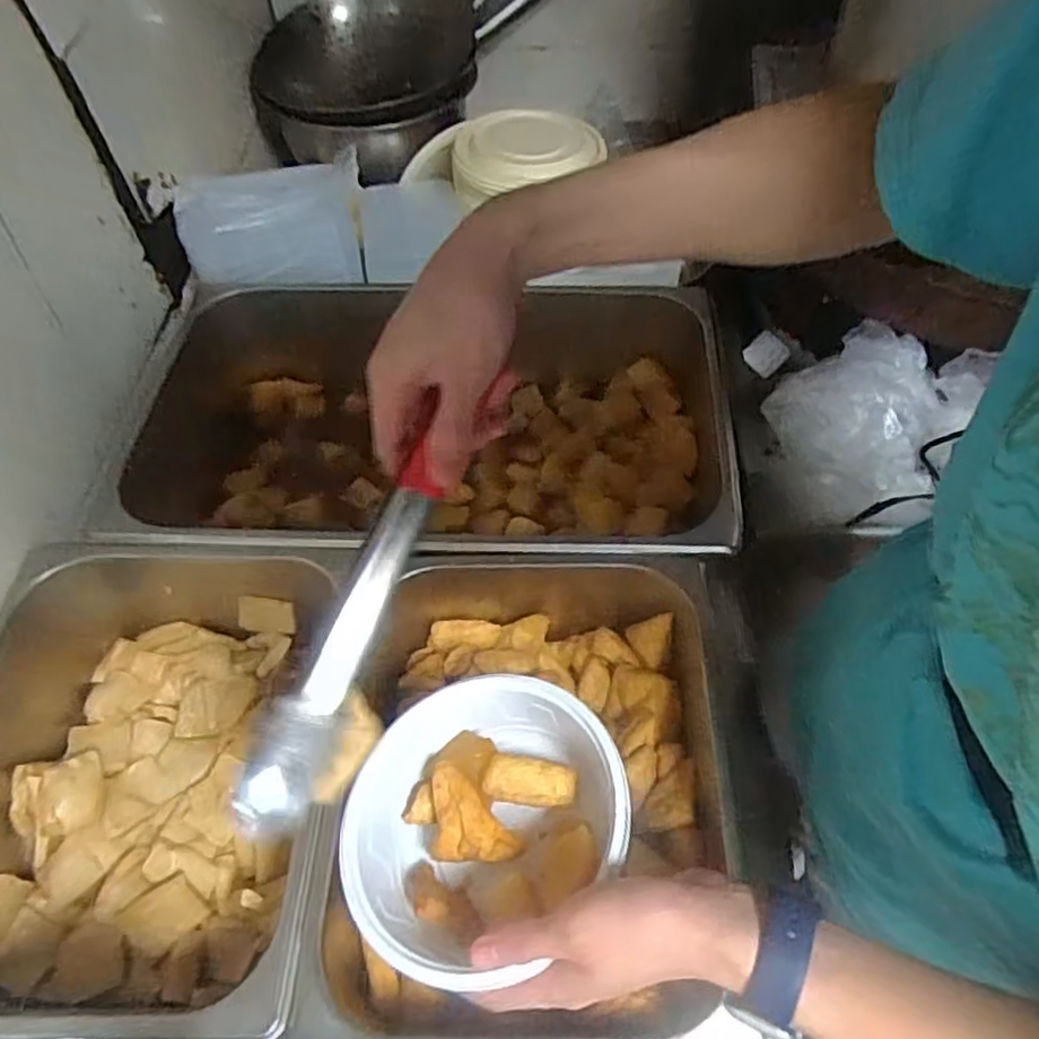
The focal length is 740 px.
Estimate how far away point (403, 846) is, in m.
0.412
